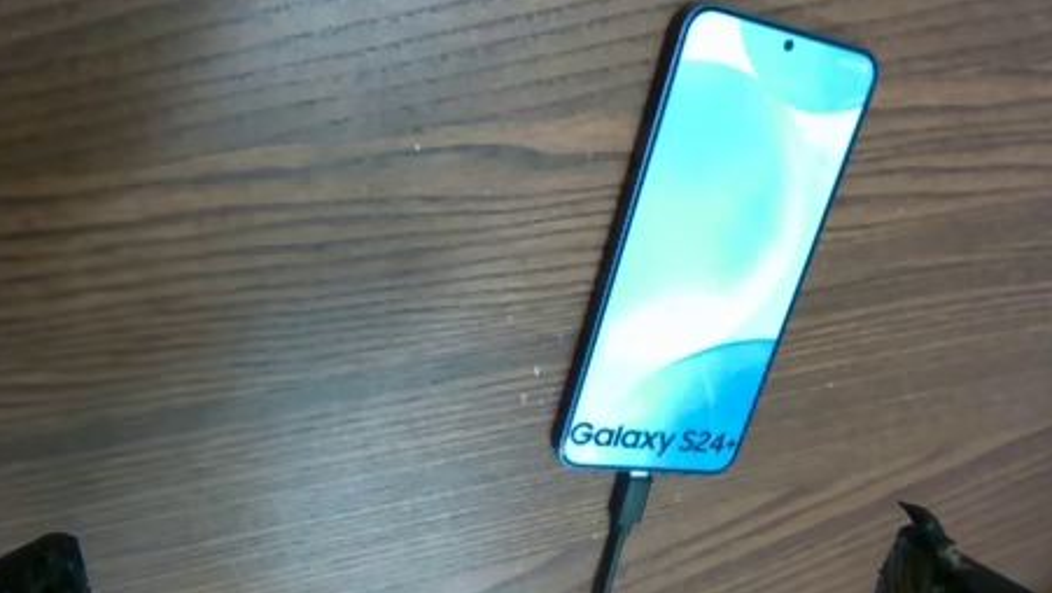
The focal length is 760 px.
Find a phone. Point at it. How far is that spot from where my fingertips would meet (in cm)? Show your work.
Where the fingertips would meet: at (453, 576), depth ≈ 9.5 cm
Phone: at (763, 87), depth ≈ 23.6 cm
Ahead = object depth − fingertip depth = 23.6 − 9.5 = 14.1 cm
Right of the fingertips ≈ 9.6 cm
Down from the fingertips ≈ -10.3 cm
Distance = √(ahead² + right² + down²) = √(14.1² + 9.6² + (-10.3)²) = 19.9 cm
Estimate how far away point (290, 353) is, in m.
0.23
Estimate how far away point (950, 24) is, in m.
0.26
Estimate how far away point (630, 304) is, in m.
0.25
